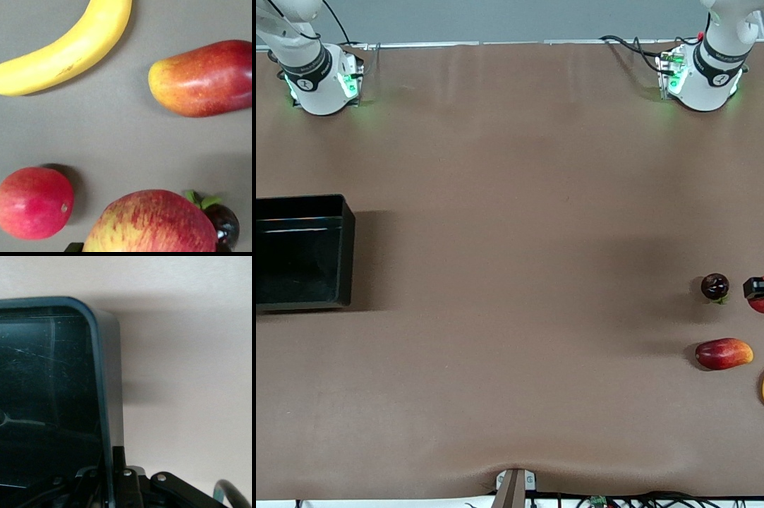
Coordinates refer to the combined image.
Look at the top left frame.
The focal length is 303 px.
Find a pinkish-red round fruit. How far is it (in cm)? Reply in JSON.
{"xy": [33, 203], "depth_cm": 29.0}
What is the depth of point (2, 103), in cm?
34.4
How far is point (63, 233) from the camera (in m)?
0.370
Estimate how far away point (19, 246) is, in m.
0.382
